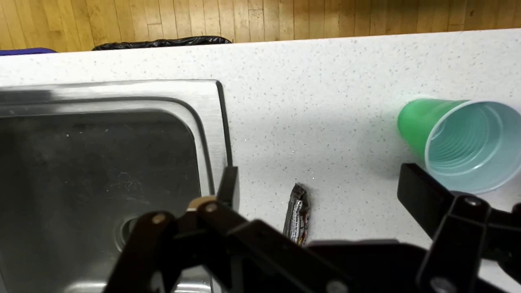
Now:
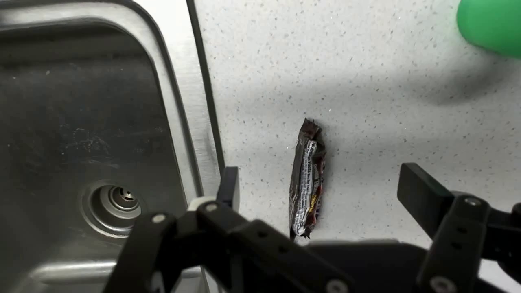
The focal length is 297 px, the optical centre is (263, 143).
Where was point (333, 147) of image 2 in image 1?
[316, 204]
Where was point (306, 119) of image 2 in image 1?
[296, 184]
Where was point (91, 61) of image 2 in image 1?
[140, 124]
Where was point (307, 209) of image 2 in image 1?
hidden
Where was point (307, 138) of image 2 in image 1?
[296, 198]
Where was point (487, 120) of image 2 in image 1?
hidden
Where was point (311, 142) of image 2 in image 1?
[299, 201]
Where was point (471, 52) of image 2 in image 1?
[408, 146]
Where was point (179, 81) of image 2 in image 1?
[210, 153]
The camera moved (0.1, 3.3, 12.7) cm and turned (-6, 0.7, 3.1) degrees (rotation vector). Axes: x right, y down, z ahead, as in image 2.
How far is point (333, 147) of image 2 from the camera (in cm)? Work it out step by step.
Match in image 1: (316, 204)
Lens distortion: small
Without the rotation = (316, 204) rotated by (6, -0.7, -3.1) degrees = (314, 169)
Shift in y = 169 - 147 = 22 px
Pixels from centre = 169 - 143 = 26 px
Depth = (focal length * move down - pixels from centre * move ahead) / shift = (297 * 3.3 - 26 * 12.7) / 22 = (980.1 - 330.2) / 22 = 649.9 / 22 = 29.5 cm
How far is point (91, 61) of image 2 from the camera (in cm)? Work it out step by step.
Match in image 1: (140, 124)
Lens distortion: small
Without the rotation = (140, 124) rotated by (6, -0.7, -3.1) degrees = (133, 99)
Shift in x = 133 - 91 = 42 px
Pixels from centre = 133 - 263 = -130 px
Depth = (focal length * move right - pixels from centre * move ahead) / shift = (297 * 0.1 - (-130) * 12.7) / 42 = (29.7 - (-1651)) / 42 = 1680.7 / 42 = 40.0 cm
